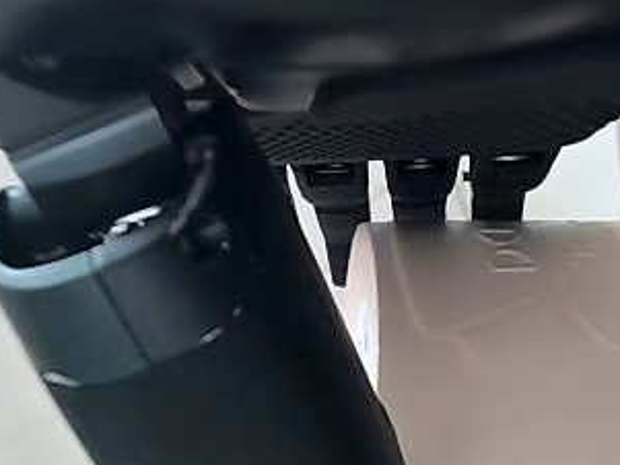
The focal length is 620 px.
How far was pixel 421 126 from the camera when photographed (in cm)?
7.5

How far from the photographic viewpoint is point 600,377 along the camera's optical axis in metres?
0.12

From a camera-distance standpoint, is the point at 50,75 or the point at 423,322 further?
the point at 423,322

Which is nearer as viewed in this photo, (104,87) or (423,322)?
(104,87)

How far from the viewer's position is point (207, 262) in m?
0.06

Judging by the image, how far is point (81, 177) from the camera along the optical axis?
6.3 centimetres

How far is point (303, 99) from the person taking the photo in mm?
64

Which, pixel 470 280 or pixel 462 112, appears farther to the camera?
pixel 470 280

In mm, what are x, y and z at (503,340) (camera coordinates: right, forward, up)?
(38, 119, -21)

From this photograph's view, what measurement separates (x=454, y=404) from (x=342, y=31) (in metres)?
0.08

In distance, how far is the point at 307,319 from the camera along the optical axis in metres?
0.07

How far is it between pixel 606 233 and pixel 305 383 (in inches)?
3.74

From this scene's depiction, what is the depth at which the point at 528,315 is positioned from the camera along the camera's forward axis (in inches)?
4.78

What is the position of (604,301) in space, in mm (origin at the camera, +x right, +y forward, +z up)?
(59, 122, -14)

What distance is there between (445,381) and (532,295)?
0.03m

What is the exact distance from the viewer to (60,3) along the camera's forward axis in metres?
0.05

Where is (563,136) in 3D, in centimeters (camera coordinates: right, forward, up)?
(3.1, 7.7, 1.1)

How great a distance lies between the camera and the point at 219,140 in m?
0.06

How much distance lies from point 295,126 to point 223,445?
0.04 m
